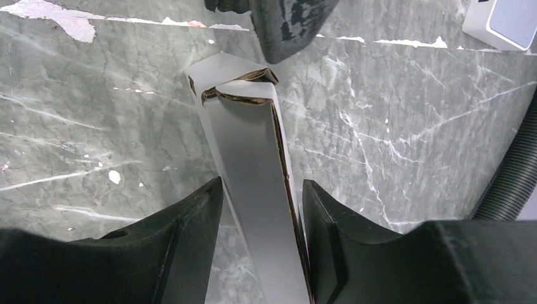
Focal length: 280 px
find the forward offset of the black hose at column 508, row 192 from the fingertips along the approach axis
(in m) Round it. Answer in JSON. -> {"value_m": 0.13}
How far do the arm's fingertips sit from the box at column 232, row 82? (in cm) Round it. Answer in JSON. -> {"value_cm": 7}
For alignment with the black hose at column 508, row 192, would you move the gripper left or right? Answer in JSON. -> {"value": "right"}
